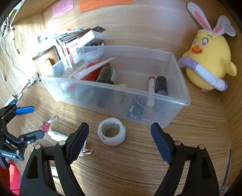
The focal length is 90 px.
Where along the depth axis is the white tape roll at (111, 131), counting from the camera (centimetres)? It's about 14.5cm away.
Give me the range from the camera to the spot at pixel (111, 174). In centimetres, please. 9.8cm.
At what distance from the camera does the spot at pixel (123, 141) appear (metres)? I'd say 0.132m.
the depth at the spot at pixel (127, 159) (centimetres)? 11.2cm from the camera.
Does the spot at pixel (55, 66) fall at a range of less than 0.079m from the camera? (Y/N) N
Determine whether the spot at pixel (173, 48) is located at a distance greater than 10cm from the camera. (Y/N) Y
